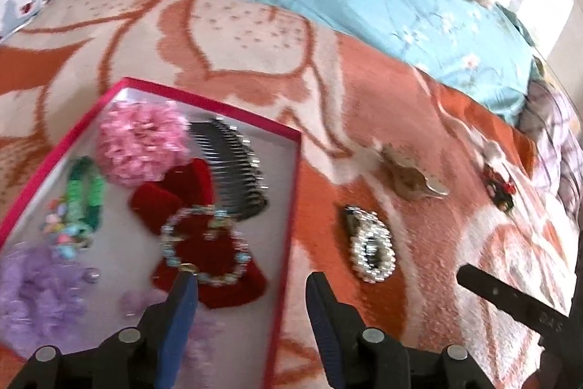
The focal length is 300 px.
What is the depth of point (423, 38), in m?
0.481
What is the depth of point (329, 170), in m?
0.347
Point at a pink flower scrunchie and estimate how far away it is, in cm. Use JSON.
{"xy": [141, 143], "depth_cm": 23.0}
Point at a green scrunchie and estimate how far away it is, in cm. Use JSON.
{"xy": [86, 191], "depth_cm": 21.1}
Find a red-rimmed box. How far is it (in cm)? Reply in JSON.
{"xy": [207, 104], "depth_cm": 30.0}
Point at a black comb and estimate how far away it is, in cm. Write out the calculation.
Position in the image: (232, 167)
Edge pixels: (211, 174), (257, 157)
Size in the image = √((257 - 211)² + (174 - 157)²) = 49 px
Physical size ≈ 4.5 cm
Distance from the camera = focal length · physical size / size in the image = 300 · 4.5 / 49 = 27.6 cm
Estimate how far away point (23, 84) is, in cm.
26.4
